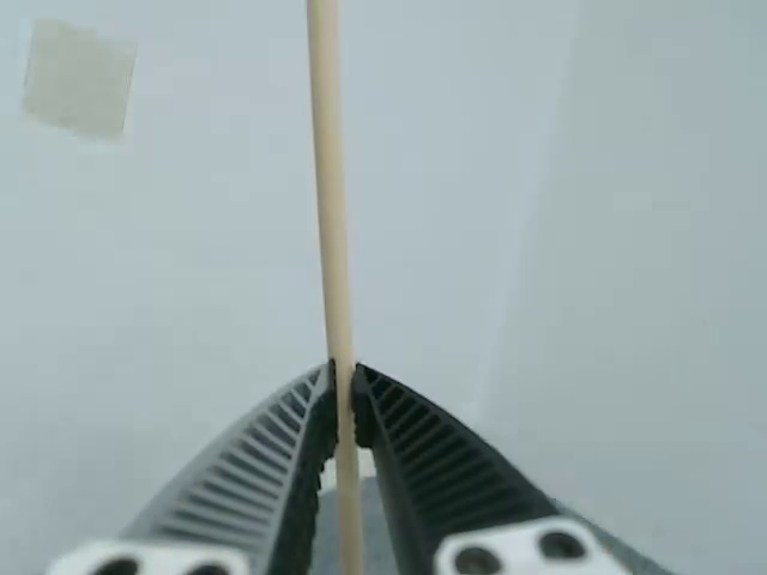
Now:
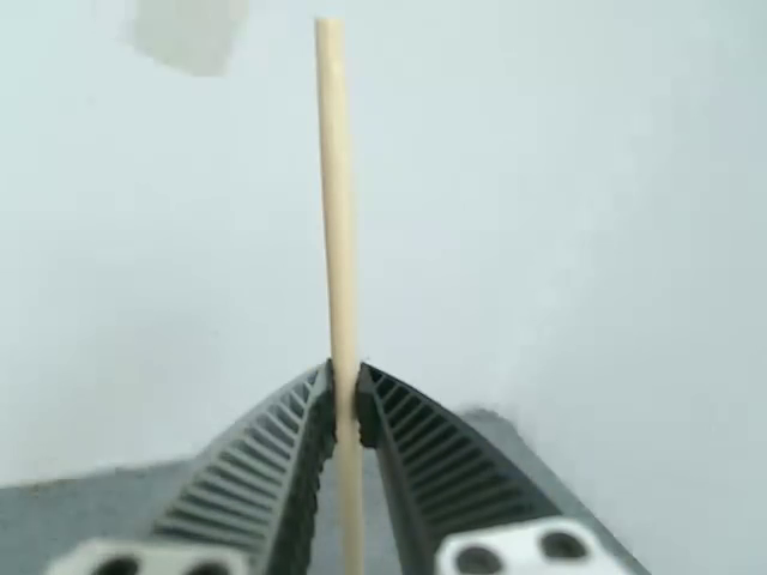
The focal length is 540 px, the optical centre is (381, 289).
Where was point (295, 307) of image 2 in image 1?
[241, 364]
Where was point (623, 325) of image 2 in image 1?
[564, 325]
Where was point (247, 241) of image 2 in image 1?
[179, 302]
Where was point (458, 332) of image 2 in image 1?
[413, 367]
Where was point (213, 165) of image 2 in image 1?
[131, 229]
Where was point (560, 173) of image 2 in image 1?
[468, 196]
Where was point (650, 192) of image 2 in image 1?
[553, 199]
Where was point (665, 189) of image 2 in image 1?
[565, 193]
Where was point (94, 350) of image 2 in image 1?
[35, 442]
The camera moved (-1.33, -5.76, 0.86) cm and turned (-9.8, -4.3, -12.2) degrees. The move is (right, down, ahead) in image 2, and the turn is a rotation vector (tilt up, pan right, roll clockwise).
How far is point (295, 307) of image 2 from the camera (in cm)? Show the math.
In image 1: (241, 364)
Lens distortion: small
Corrected for the turn = (241, 364) rotated by (9.8, 4.3, 12.2) degrees = (281, 245)
Disparity in y = 245 - 307 = -62 px
Pixels from centre = 245 - 289 = -44 px
Depth = (focal length * move down - pixels from centre * move ahead) / disparity = (540 * (-5.76) - (-44) * 0.86) / (-62) = (-3110.4 - (-37.84)) / (-62) = -3072.56 / (-62) = 49.6 cm
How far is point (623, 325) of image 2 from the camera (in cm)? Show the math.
In image 1: (564, 325)
Lens distortion: small
Corrected for the turn = (564, 325) rotated by (9.8, 4.3, 12.2) degrees = (607, 276)
Disparity in y = 276 - 325 = -49 px
Pixels from centre = 276 - 289 = -13 px
Depth = (focal length * move down - pixels from centre * move ahead) / disparity = (540 * (-5.76) - (-13) * 0.86) / (-49) = (-3110.4 - (-11.18)) / (-49) = -3099.22 / (-49) = 63.2 cm
